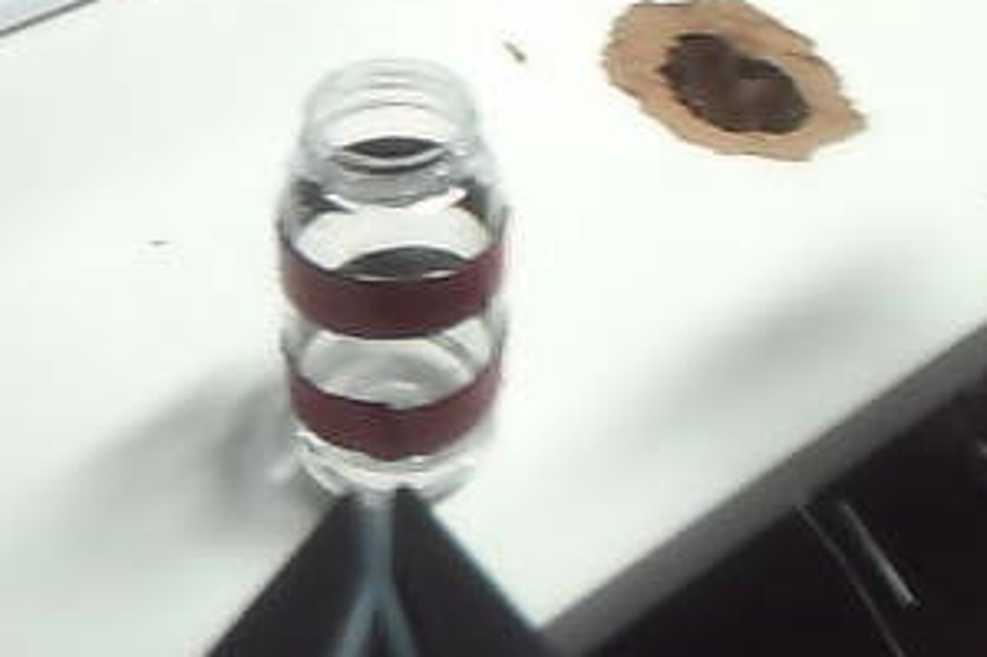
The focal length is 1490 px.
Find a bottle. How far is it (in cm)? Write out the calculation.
Position in the image: (391, 212)
Endpoints: (280, 273), (498, 279)
Size in the image = √((498 - 280)² + (279 - 273)²) = 218 px
True size ≈ 5.9 cm
Depth = focal length · true size / size in the image = 1490 · 5.9 / 218 = 40.3 cm
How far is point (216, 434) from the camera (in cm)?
47.7
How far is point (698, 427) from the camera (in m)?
0.47
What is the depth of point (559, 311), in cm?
51.1
